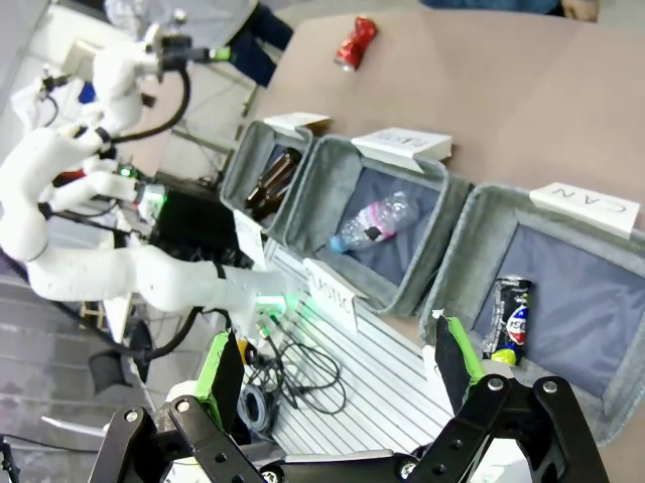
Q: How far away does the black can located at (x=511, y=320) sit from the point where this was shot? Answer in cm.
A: 39.6cm
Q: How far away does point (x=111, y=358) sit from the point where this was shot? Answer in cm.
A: 247.1cm
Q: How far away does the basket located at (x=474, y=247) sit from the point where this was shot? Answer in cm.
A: 45.8cm
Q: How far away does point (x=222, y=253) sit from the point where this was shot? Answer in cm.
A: 213.8cm
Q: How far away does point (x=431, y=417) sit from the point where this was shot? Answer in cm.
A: 63.5cm
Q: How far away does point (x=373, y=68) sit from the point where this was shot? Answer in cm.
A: 71.2cm
